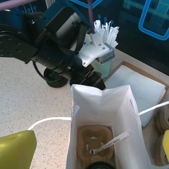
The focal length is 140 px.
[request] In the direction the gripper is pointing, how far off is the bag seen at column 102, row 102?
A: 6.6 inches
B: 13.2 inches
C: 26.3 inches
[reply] A: 6.6 inches
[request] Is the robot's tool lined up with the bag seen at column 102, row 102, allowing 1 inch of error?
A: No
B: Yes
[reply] A: No
